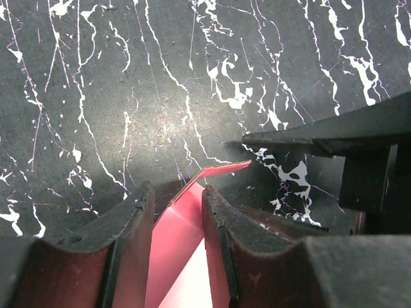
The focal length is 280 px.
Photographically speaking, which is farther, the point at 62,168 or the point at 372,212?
the point at 62,168

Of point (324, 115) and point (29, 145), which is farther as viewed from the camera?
point (324, 115)

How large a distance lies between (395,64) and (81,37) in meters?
0.285

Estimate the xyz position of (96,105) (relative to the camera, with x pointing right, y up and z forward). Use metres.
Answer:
(-0.081, 0.036, 0.201)

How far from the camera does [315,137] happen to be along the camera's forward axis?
0.174 meters

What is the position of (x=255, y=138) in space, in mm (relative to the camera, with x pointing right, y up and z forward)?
(35, 11, 204)

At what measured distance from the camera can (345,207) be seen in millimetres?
202

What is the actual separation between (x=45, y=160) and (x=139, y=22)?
0.417 feet

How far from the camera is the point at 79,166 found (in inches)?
7.73

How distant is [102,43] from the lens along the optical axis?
0.669 feet

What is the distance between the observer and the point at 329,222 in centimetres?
25.3

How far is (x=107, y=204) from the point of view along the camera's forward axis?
0.201 m

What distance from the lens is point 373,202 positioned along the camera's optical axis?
17.3 centimetres

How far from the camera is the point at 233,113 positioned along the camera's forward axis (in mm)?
231

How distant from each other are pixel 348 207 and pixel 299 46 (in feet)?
0.466

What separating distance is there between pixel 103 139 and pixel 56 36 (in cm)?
8.3

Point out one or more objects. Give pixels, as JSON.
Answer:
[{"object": "sheet", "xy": [188, 221]}]
